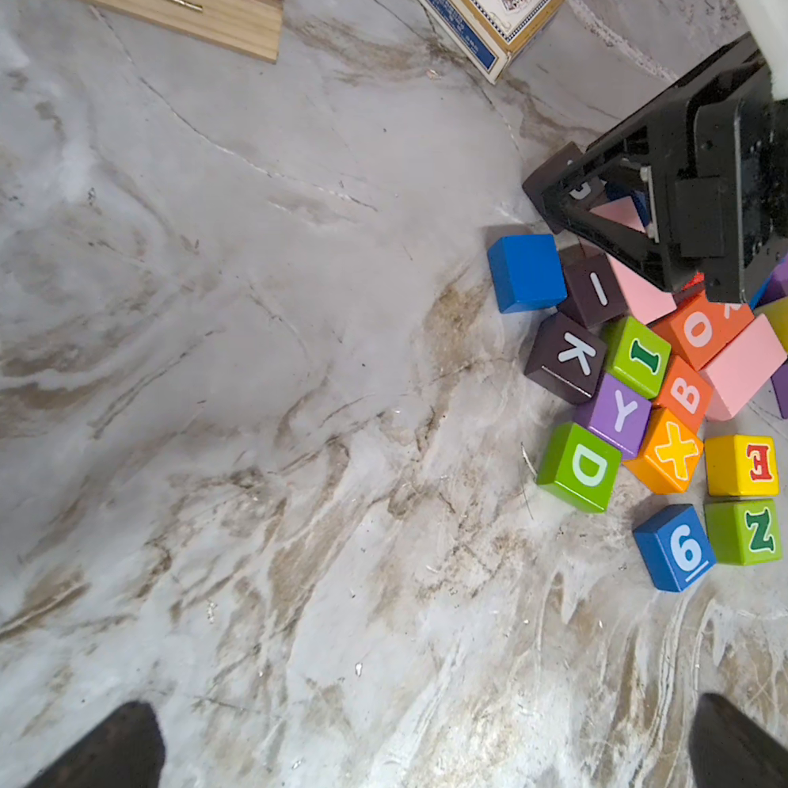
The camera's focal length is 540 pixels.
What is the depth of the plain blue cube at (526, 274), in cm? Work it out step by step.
Physical size ≈ 3.2 cm
Endpoints: (519, 235), (534, 309)
Apparent size = √((534 − 519)² + (309 − 235)²) = 76 px
Depth = focal length × physical size ÷ apparent size = 540 × 3.2 ÷ 76 = 22.7 cm
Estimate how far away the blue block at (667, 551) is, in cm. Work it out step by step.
Physical size ≈ 3.2 cm
Endpoints: (645, 561), (706, 535)
Apparent size = √((706 − 645)² + (561 − 535)²) = 66 px
Depth = focal length × physical size ÷ apparent size = 540 × 3.2 ÷ 66 = 26.2 cm
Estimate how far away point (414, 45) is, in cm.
25.1
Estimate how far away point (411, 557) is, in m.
0.218
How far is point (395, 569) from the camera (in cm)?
21.5
